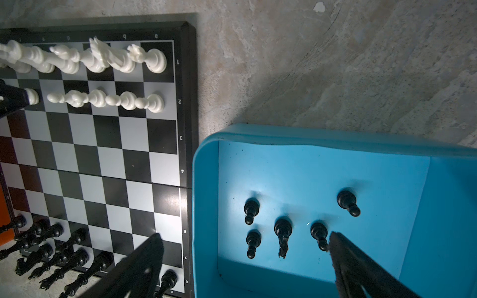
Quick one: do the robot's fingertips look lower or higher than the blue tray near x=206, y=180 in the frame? lower
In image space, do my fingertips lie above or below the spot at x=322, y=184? below
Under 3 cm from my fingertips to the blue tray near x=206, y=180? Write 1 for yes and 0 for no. 0
